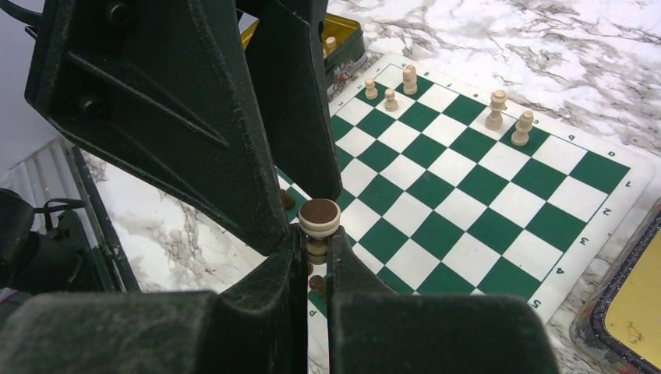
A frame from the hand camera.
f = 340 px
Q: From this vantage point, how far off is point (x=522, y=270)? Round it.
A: Around 29 cm
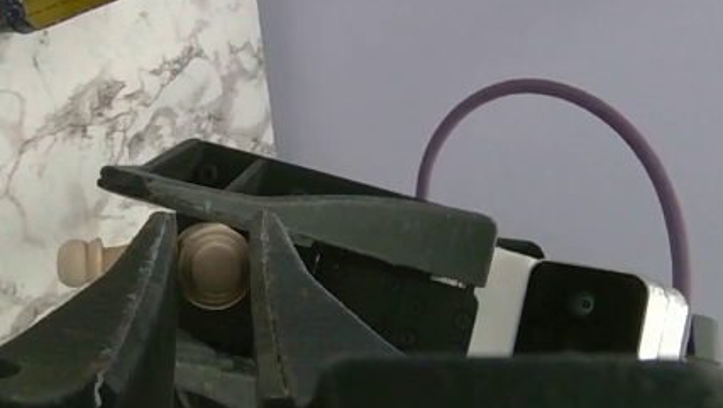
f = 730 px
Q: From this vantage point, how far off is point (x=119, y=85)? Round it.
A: Around 57 cm
